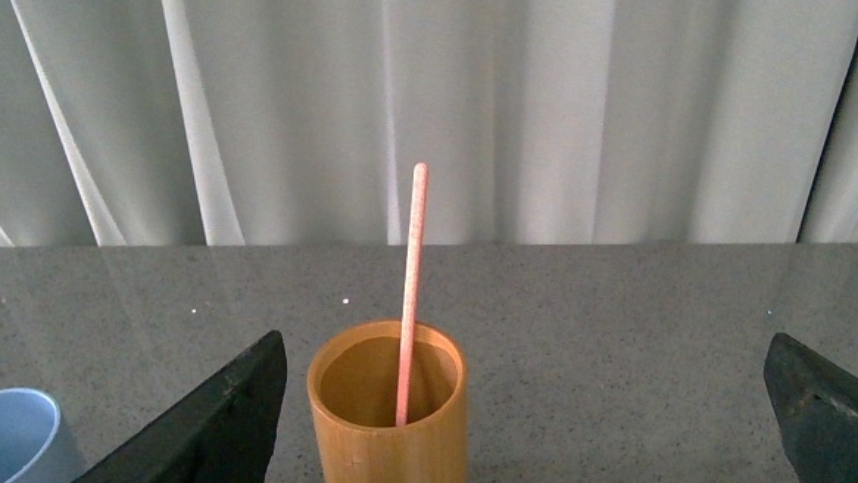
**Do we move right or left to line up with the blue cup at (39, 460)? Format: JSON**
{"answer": "left"}

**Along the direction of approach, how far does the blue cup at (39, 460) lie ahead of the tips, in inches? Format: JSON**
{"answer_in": 4.3}

